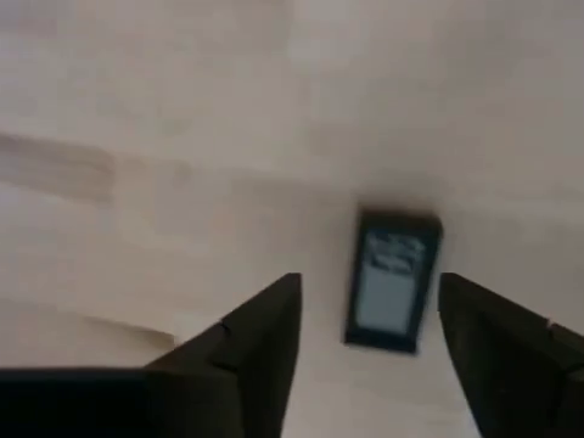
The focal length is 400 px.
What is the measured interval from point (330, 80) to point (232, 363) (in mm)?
126

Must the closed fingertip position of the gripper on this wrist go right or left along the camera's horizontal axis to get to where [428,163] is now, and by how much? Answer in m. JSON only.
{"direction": "right", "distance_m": 0.034}

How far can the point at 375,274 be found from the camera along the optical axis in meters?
0.167

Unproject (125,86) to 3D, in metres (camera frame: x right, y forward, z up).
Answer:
(-0.073, 0.182, 0.058)

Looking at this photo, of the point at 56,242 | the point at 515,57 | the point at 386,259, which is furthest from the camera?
the point at 56,242

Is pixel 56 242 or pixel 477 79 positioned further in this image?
pixel 56 242

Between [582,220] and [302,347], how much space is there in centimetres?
14.4

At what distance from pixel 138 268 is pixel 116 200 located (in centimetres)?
3.8

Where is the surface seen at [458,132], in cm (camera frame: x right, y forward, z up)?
(6.6, 15.0, 3.4)

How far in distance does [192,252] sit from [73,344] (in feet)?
0.361

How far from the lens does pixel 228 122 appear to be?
17.5 centimetres

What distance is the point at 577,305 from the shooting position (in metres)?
0.160

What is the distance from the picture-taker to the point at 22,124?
0.203m

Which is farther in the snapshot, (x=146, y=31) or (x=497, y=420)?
(x=146, y=31)

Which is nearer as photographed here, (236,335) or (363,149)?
(236,335)

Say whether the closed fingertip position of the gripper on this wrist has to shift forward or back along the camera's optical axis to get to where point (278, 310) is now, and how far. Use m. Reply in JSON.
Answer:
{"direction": "back", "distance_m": 0.028}

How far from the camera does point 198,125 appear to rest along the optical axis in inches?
7.08

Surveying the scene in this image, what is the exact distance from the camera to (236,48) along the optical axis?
163 millimetres

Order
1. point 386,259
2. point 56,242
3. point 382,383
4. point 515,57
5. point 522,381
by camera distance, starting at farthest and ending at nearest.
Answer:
point 56,242 > point 382,383 > point 386,259 > point 515,57 > point 522,381

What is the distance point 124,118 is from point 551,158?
183 mm

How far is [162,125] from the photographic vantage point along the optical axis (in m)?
0.184

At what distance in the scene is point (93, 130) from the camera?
0.195 metres

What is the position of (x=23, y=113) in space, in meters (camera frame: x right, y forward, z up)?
(-0.127, 0.201, 0.050)

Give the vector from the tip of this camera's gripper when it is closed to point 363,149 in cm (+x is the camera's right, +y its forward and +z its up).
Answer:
(0.8, 5.6, 4.8)

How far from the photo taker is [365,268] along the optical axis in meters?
0.168

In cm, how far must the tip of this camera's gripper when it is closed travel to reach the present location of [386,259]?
5.9

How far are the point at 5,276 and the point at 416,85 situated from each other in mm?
247
